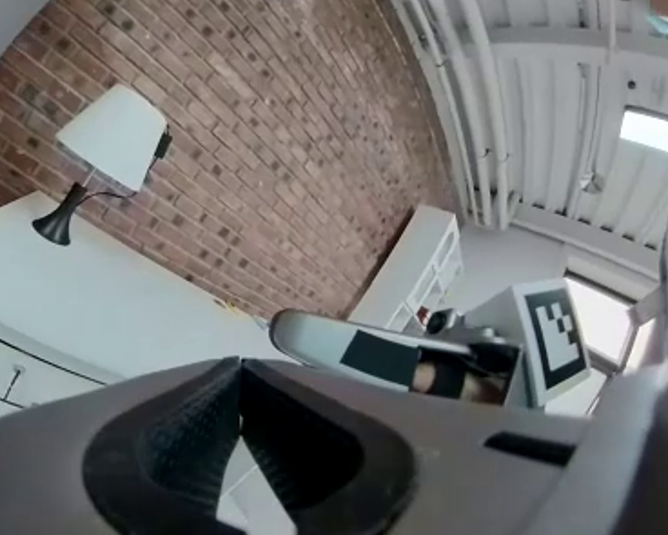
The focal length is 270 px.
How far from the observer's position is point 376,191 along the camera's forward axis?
1.730 metres

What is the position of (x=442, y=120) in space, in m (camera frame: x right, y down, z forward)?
(0.925, -1.123, 2.081)

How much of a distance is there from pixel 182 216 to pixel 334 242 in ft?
3.015

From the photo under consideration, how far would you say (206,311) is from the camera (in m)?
0.837

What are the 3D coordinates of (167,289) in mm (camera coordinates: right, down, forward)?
(-493, 81, 733)

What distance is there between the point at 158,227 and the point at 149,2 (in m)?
0.797

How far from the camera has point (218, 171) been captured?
925mm

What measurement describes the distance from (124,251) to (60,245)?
0.296 meters

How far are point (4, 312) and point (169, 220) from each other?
0.749 m

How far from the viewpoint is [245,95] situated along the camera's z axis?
87.4cm

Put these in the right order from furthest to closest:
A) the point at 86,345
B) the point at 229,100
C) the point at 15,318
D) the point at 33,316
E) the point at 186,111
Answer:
the point at 229,100, the point at 186,111, the point at 86,345, the point at 33,316, the point at 15,318

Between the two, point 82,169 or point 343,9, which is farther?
point 343,9

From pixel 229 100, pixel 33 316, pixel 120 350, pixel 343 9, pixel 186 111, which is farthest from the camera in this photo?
pixel 343 9

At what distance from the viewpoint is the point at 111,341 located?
0.338 meters

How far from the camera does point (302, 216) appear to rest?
1348 mm

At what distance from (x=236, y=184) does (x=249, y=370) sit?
103.8cm

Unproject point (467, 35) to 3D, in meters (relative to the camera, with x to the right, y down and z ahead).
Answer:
(0.991, -1.420, 1.455)

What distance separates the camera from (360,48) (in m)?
1.202

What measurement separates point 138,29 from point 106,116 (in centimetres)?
50.1

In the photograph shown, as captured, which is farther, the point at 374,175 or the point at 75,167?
the point at 374,175

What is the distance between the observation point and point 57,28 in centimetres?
32.3

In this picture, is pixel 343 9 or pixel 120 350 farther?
pixel 343 9

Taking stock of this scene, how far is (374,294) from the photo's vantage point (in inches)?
76.94
